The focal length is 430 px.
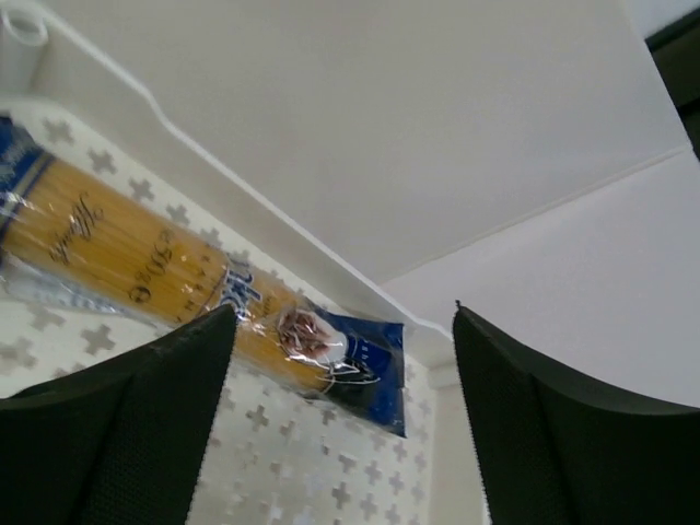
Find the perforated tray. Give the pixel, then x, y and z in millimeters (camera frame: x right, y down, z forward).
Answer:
[328,459], at (-20, 131, 279)

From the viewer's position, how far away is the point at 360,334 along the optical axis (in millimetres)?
291

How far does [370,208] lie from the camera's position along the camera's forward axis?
1.619ft

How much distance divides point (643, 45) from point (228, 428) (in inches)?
15.79

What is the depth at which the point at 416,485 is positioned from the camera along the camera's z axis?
0.32 m

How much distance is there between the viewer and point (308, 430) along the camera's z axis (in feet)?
0.91

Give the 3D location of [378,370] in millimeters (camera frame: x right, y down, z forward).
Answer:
(13, 73, 284)

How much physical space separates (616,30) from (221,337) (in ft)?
1.16

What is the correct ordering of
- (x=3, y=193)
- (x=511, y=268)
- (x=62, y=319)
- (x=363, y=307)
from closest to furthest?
(x=3, y=193)
(x=62, y=319)
(x=363, y=307)
(x=511, y=268)

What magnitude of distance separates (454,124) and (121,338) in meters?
0.31

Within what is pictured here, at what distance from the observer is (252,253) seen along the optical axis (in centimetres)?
29.3

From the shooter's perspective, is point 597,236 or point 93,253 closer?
point 93,253

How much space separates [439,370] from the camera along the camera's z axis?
37.6 cm

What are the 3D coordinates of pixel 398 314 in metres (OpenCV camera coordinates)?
(0.030, 0.043, 0.334)

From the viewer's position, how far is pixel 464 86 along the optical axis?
350 mm

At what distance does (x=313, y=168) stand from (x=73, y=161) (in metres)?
0.23

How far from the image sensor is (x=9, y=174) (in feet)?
0.58

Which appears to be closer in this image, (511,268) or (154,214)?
(154,214)
